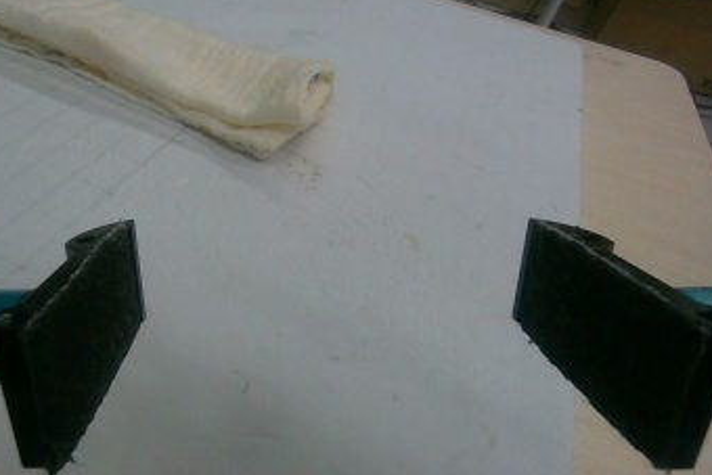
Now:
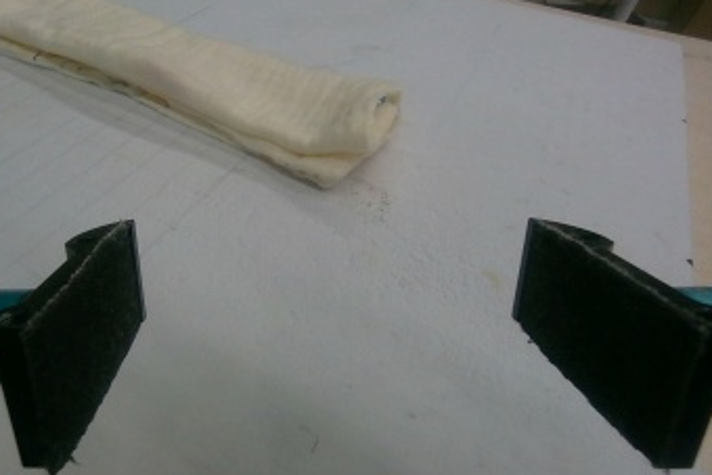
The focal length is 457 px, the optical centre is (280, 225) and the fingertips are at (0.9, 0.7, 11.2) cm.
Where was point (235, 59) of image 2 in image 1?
[175, 34]
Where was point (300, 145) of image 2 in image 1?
[237, 117]
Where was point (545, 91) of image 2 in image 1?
[466, 79]
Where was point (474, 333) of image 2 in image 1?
[394, 288]
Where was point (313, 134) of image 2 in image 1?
[249, 107]
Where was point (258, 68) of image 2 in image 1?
[198, 44]
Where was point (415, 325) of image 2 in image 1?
[341, 281]
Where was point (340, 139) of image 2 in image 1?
[275, 111]
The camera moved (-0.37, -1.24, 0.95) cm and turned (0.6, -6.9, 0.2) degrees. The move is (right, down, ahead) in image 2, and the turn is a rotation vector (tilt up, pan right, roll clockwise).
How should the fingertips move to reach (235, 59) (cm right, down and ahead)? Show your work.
In image 1: (175, 34)
Lens distortion: small
Without the rotation = (175, 34) rotated by (-0.6, 6.9, -0.2) degrees = (231, 44)
Disparity in y = 44 - 59 = -15 px
Pixels from centre = 44 - 225 = -181 px
Depth = (focal length * move down - pixels from centre * move ahead) / disparity = (457 * (-1.24) - (-181) * 0.95) / (-15) = (-566.68 - (-171.95)) / (-15) = -394.73 / (-15) = 26.3 cm
Right of the camera = (x - centre x) * depth / focal length = (235 - 280) * 26.3 / 457 = -2.6 cm
Down from the camera = (y - centre y) * depth / focal length = (59 - 225) * 26.3 / 457 = -9.6 cm
From the fingertips = (right, down, depth) - fingertips = (-2.6, -9.6, 26.3) - (0.9, 0.7, 11.2) = (-3.5, -10.3, 15.1) cm
Is that point where the fingertips would close? no
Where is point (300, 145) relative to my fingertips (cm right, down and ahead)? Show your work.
In image 1: (237, 117)
Lens distortion: small
Without the rotation = (237, 117) rotated by (-0.6, 6.9, -0.2) degrees = (292, 123)
Disparity in y = 123 - 145 = -22 px
Pixels from centre = 123 - 225 = -102 px
Depth = (focal length * move down - pixels from centre * move ahead) / disparity = (457 * (-1.24) - (-102) * 0.95) / (-22) = (-566.68 - (-96.9)) / (-22) = -469.78 / (-22) = 21.4 cm
Right of the camera = (x - centre x) * depth / focal length = (300 - 280) * 21.4 / 457 = 0.9 cm
Down from the camera = (y - centre y) * depth / focal length = (145 - 225) * 21.4 / 457 = -3.7 cm
From the fingertips = (right, down, depth) - fingertips = (0.9, -3.7, 21.4) - (0.9, 0.7, 11.2) = (0.0, -4.4, 10.2) cm
Is that point where the fingertips would close? no
